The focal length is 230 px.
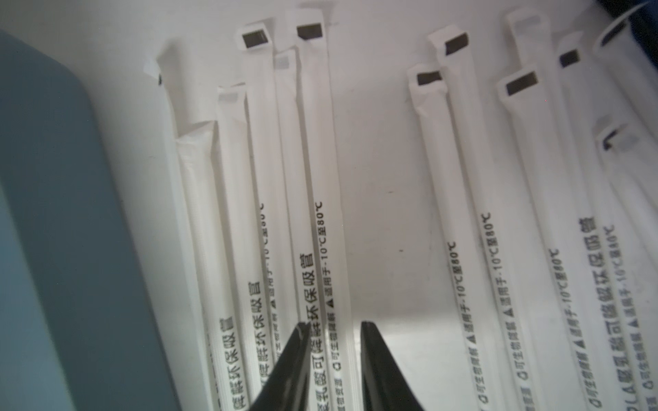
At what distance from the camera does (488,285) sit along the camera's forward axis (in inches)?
4.08

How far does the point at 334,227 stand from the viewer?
105mm

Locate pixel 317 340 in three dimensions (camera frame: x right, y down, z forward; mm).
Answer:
(-5, 61, 111)

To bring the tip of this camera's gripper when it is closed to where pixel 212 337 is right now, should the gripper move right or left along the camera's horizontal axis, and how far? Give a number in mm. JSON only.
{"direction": "left", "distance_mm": 56}

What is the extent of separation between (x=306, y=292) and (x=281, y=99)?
0.269 feet

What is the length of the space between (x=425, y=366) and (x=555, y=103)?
12.2cm

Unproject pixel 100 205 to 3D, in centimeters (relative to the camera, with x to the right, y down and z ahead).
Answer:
(-9.2, 0.0, 9.3)

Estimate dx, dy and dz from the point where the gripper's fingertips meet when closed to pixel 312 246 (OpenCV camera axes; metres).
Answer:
(-0.008, -0.033, 0.011)

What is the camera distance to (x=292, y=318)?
10.9 centimetres

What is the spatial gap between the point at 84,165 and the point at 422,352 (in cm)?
16.3

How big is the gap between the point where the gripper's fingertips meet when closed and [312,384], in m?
0.04

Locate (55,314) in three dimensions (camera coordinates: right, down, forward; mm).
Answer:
(-85, 32, 71)

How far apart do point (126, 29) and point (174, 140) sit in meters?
0.05

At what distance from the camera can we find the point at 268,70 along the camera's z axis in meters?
0.10

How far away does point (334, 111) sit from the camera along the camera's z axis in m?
0.10

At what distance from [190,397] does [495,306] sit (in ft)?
0.49

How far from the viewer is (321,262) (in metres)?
0.11

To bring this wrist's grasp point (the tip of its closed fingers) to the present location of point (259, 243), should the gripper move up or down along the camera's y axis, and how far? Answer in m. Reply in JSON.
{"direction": "up", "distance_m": 0.034}

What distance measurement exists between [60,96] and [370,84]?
120 mm

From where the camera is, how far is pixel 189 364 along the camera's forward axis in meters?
0.11

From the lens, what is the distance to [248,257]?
107mm

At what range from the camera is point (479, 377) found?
4.26 inches
